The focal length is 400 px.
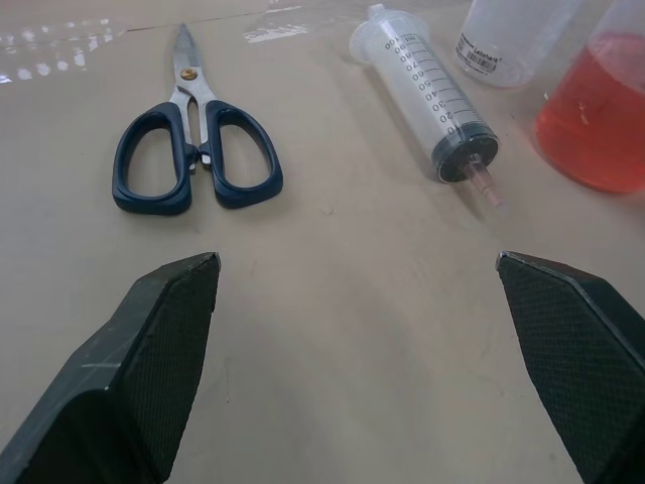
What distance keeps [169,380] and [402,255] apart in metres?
0.143

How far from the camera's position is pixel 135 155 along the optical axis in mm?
200

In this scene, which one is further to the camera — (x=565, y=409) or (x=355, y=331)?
(x=355, y=331)

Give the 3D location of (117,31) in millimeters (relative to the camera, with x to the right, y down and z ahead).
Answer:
(-133, -137, 254)

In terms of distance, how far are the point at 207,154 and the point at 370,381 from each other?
0.436 ft

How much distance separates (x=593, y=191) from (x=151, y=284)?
0.854 ft

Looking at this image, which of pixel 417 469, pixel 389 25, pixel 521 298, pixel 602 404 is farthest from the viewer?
pixel 389 25

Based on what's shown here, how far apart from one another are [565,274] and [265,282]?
122mm

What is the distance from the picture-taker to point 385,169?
0.732ft

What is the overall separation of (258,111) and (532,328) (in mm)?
192

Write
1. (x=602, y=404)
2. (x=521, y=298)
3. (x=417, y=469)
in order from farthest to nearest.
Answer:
(x=417, y=469), (x=521, y=298), (x=602, y=404)

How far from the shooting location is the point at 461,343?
0.563 feet

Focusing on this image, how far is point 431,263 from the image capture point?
0.194m

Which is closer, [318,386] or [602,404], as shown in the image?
[602,404]

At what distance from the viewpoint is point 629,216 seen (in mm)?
233

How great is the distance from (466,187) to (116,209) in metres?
0.183

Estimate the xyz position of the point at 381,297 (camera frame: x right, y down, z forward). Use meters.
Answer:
(0.026, 0.025, 0.179)

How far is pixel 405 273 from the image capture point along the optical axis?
18.8cm

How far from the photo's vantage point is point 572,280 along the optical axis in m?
0.073

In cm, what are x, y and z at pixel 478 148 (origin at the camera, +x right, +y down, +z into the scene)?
(8.2, -5.0, 21.0)

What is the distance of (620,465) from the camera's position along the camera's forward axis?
0.063 meters

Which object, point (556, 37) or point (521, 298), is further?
point (556, 37)

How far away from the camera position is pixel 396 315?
0.175 meters
